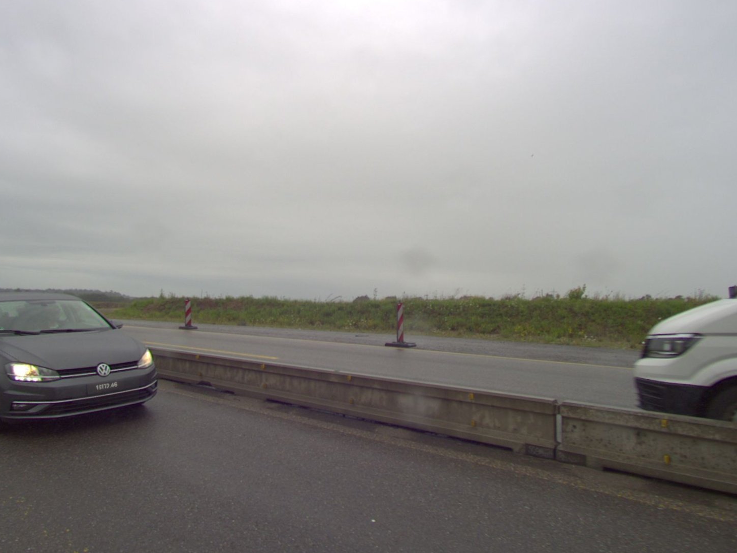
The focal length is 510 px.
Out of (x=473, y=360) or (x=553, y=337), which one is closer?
(x=473, y=360)

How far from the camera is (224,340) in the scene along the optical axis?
1567 cm

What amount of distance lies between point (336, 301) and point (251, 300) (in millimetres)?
5570

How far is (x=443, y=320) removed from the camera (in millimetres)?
22450

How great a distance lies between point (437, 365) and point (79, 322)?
21.9 ft

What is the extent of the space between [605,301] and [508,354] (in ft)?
29.8

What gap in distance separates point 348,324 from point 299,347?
1064 cm

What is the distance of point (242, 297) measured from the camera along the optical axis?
1305 inches

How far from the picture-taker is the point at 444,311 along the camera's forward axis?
2304 cm

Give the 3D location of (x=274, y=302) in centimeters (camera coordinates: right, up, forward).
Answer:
(-572, -155, 3020)

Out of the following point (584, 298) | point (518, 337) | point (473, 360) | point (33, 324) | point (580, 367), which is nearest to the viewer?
point (33, 324)

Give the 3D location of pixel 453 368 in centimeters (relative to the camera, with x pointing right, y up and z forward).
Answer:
(167, -178, 1030)

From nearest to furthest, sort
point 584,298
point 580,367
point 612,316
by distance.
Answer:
1. point 580,367
2. point 612,316
3. point 584,298

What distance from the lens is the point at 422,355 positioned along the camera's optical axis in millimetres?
12370

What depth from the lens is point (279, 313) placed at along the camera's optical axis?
28.4 m

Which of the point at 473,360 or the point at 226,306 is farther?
the point at 226,306

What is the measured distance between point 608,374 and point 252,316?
2265cm

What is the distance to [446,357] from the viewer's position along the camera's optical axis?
470 inches

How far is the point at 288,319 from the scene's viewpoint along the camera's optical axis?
90.1 feet

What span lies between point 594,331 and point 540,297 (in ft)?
17.2

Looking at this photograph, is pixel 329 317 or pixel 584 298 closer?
pixel 584 298

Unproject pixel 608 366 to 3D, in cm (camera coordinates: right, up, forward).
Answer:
(478, -176, 1069)

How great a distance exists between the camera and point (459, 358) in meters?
11.8
